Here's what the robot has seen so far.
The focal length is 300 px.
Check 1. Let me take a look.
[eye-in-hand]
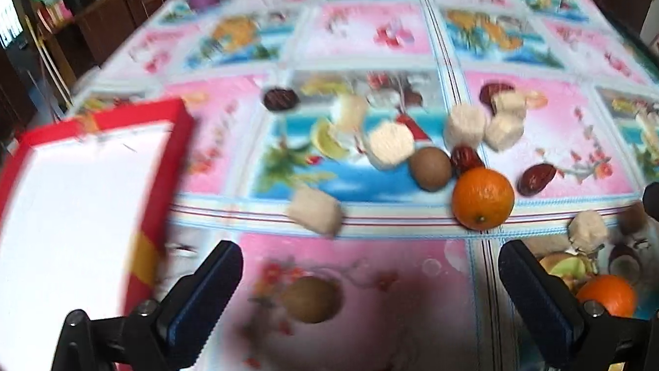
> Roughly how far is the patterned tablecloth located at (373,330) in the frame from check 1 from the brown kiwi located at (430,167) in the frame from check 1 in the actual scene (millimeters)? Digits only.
89
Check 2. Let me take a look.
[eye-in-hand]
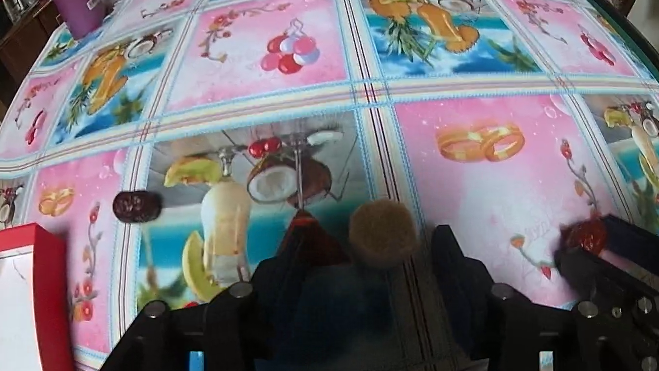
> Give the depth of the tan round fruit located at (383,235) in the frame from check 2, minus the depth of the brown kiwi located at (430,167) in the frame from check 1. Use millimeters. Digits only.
-58
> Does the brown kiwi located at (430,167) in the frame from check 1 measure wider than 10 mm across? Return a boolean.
true
